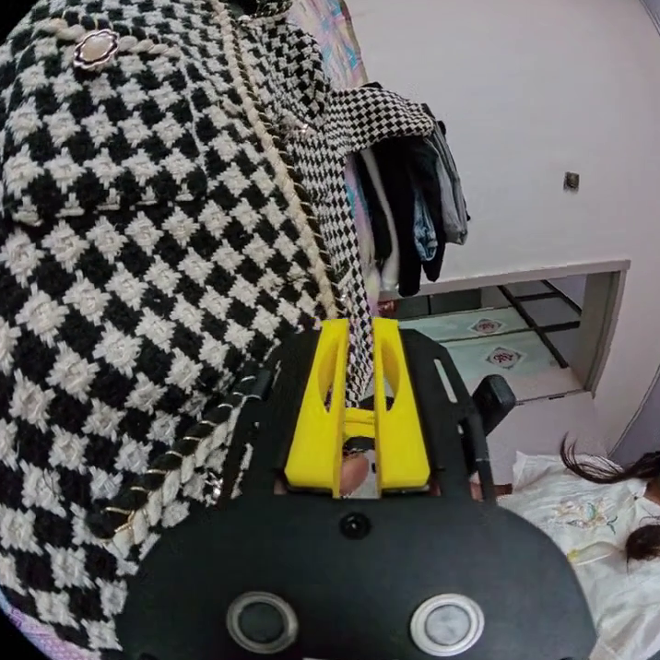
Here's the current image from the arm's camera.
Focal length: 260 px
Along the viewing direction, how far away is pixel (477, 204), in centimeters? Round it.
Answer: About 95 centimeters
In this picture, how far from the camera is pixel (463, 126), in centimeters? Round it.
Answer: About 81 centimeters
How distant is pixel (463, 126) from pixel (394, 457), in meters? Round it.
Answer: About 1.29 meters
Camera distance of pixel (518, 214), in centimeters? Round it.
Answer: About 91 centimeters
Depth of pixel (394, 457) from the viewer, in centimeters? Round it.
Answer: About 7 centimeters
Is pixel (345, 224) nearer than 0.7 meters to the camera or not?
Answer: Yes
